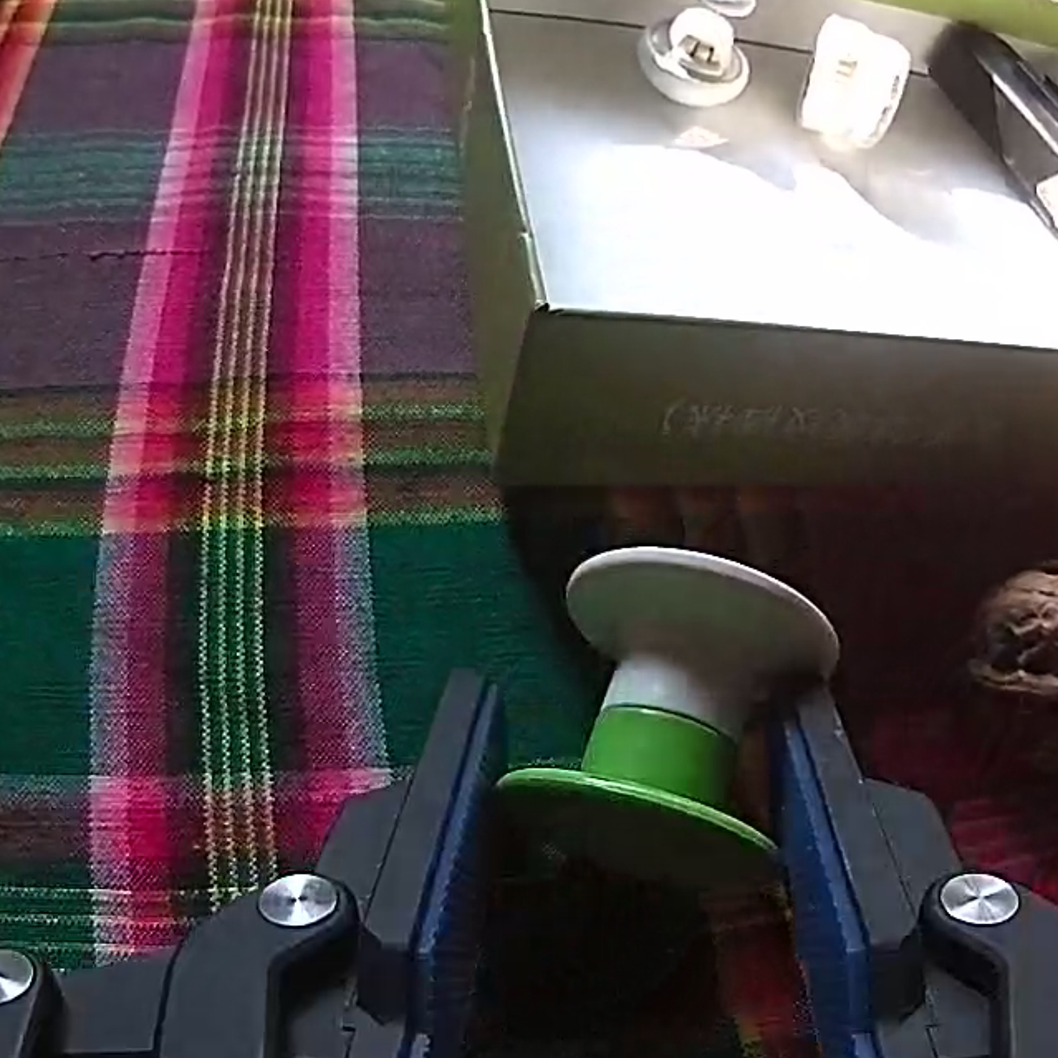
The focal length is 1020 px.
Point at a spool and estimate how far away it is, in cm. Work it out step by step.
Pixel: (702, 638)
Edge pixels: (623, 873), (717, 558)
Size in the image = √((717 − 623)² + (873 − 558)²) = 329 px
Actual size ≈ 3.7 cm
Distance = focal length × actual size ÷ size in the image = 1020 × 3.7 ÷ 329 = 11.5 cm
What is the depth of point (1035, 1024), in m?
0.063
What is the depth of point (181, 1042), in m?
0.060
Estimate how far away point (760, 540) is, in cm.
15.8
